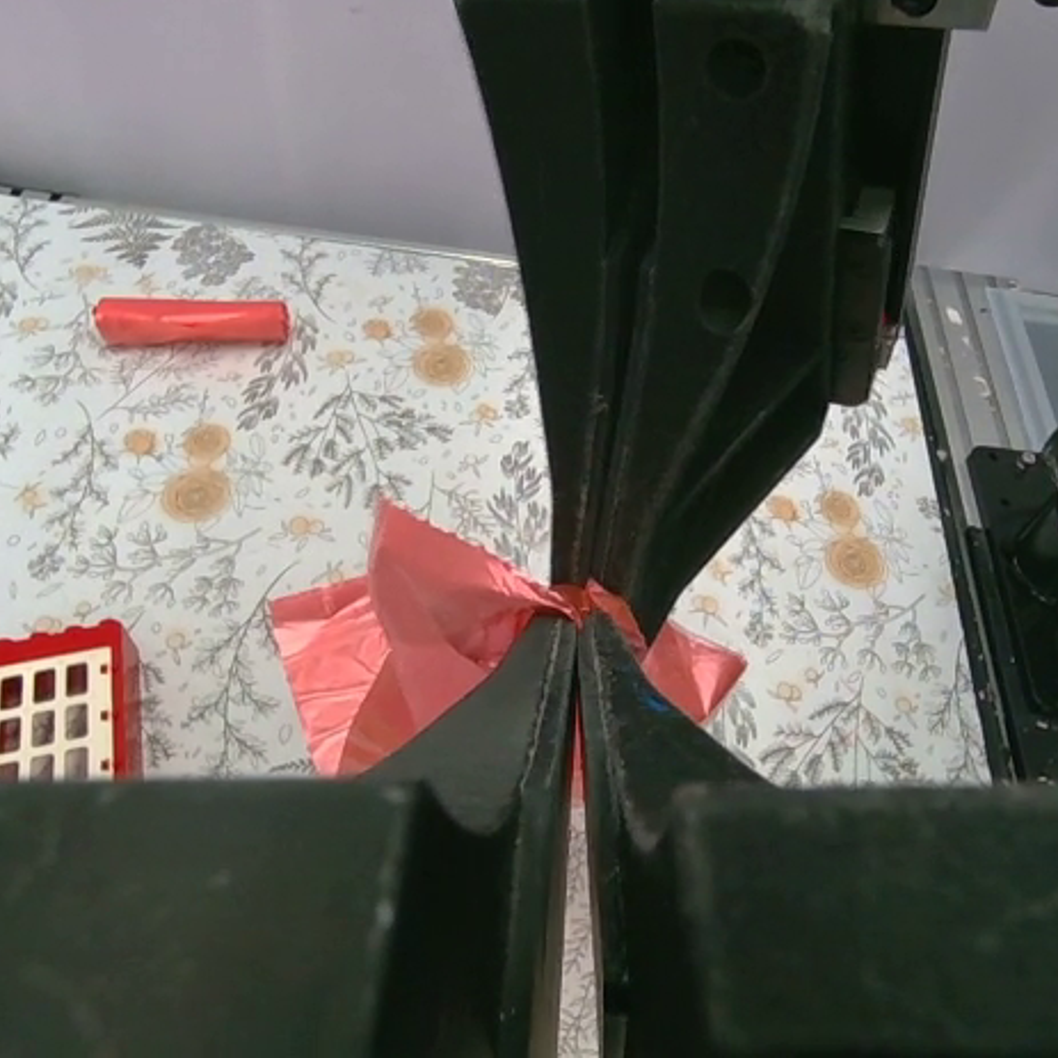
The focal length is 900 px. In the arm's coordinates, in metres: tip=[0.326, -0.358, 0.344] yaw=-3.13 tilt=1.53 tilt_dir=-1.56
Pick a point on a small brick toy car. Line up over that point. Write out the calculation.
Small brick toy car: pixel (58, 709)
Going straight down, the gripper lands at: (502, 984)
Error right in the image ≈ -0.216 m
Error up in the image ≈ 0.103 m
Image right, in the arm's axes = (cos(yaw), sin(yaw)) = (cos(-3.13), sin(-3.13)) = (-1.000, -0.012)
Image up, in the arm's axes = (-sin(yaw), cos(yaw)) = (0.012, -1.000)
Move = error right × image right + error up × image up = -0.216 × (-1.000, -0.012) + 0.103 × (0.012, -1.000) = (0.217, -0.100) m
Goal = tip + move = (0.326, -0.358) + (0.217, -0.100) = (0.543, -0.458) m
Length of the move = √(0.217² + (-0.100)²) = 0.239 m
Lined up before the move (within 0.02 m)? 0.239 ≥ 0.02, so no
